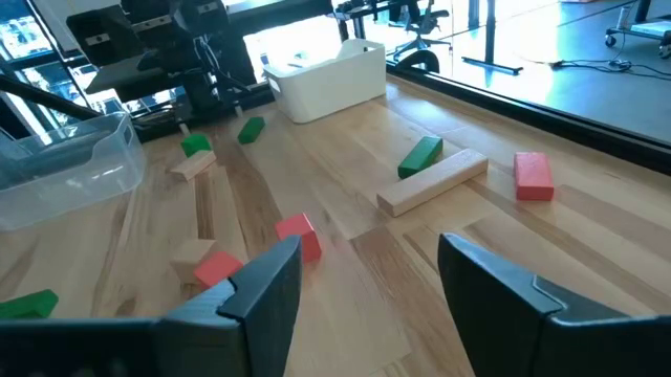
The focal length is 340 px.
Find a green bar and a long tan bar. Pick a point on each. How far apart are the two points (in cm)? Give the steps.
Green bar: pixel (420, 155), depth ≈ 38.1 cm
Long tan bar: pixel (432, 180), depth ≈ 33.8 cm
Difference across the image ≈ 2.9 cm
Depth difference = 38.1 − 33.8 = 4.3 cm
Total distance = √(difference across the image² + depth difference²) = √(2.9² + 4.3²) = 5.2 cm
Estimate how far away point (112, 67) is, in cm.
95.0
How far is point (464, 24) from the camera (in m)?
3.667
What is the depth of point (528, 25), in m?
3.777
